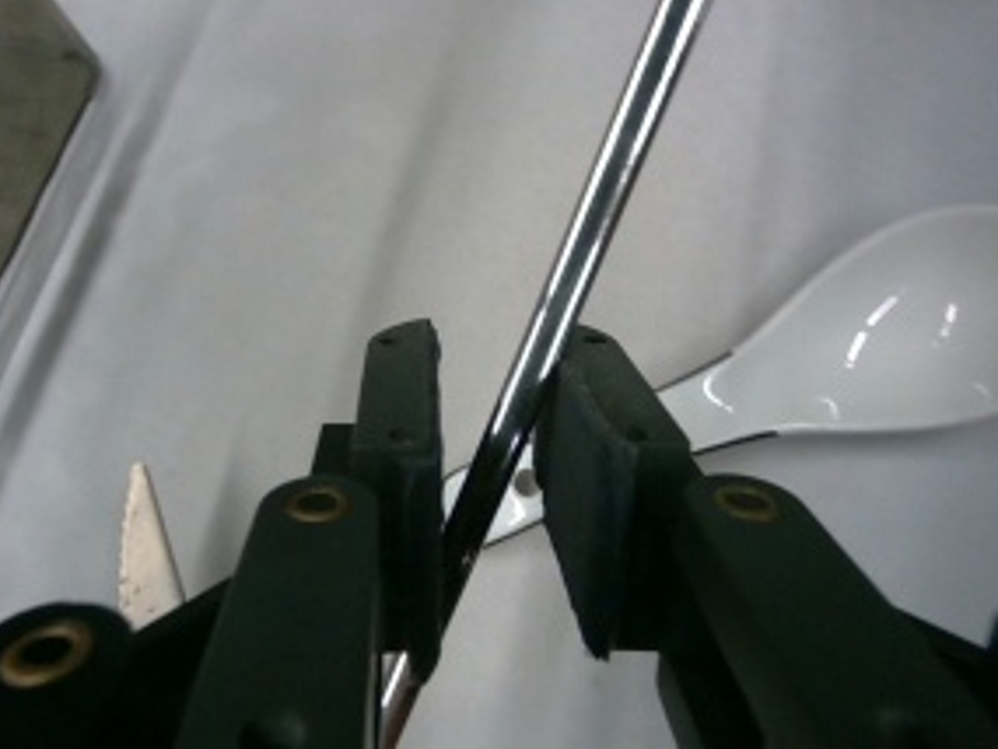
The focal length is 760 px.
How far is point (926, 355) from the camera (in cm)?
15.0
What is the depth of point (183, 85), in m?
0.216
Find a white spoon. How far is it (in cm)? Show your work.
Position in the image: (947, 320)
Opposite edges: (854, 251), (913, 427)
Apparent span = √((913 - 854)² + (427 - 251)²) = 186 px
Real span ≈ 3.8 cm
Depth = focal length × real span / apparent span = 760 × 3.8 / 186 = 15.5 cm
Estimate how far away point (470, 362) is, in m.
0.178
